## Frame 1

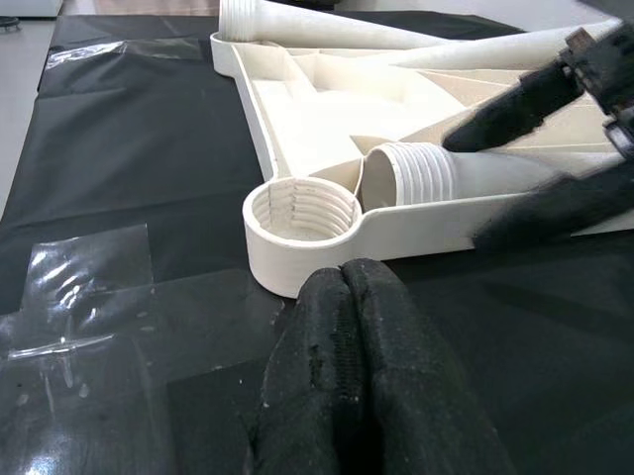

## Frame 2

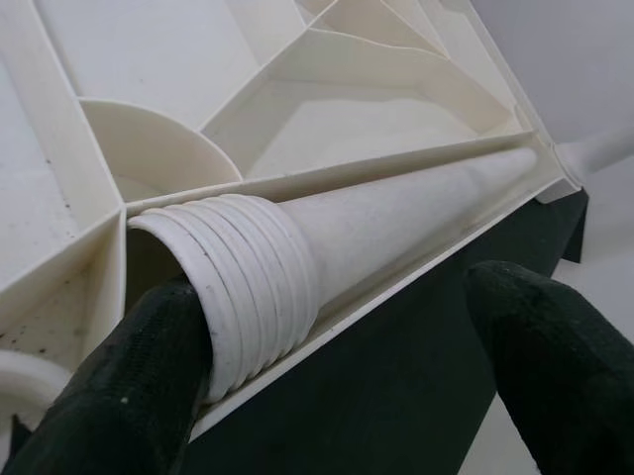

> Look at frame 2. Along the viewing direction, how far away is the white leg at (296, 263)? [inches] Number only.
3.5
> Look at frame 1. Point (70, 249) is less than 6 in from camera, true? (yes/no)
No
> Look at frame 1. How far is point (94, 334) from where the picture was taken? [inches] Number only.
7.2
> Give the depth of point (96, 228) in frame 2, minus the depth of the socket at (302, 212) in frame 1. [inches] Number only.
-5.7
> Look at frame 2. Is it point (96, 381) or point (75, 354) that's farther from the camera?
point (75, 354)
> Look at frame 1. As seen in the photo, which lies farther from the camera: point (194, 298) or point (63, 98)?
point (63, 98)
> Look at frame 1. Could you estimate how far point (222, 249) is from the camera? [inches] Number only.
9.2
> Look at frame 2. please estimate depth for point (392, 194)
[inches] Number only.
5.6
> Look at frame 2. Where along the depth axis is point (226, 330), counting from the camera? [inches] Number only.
3.0
